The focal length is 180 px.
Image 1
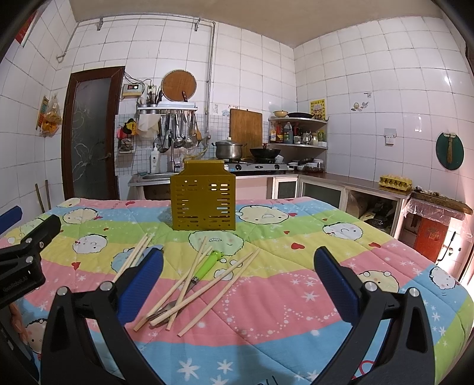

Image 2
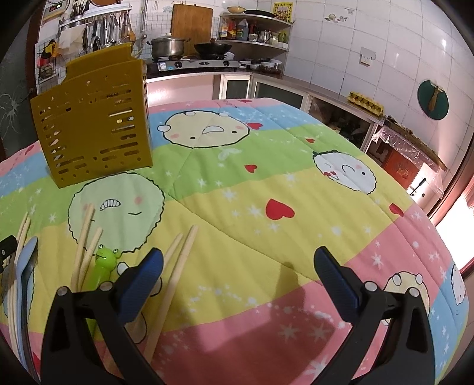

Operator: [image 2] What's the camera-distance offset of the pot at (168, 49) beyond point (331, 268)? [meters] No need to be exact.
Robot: 0.8
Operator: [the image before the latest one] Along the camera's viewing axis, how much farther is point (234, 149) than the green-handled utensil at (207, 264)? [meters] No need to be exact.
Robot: 1.3
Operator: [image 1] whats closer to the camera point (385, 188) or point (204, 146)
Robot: point (385, 188)
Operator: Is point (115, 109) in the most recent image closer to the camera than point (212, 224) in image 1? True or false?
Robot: true
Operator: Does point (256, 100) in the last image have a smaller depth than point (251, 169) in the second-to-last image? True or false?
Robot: true
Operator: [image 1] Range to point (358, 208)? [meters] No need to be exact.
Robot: 1.3
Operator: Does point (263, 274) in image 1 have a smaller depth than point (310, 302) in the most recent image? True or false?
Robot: false
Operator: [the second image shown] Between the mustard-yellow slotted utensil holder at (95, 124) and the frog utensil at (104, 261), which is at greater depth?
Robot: mustard-yellow slotted utensil holder
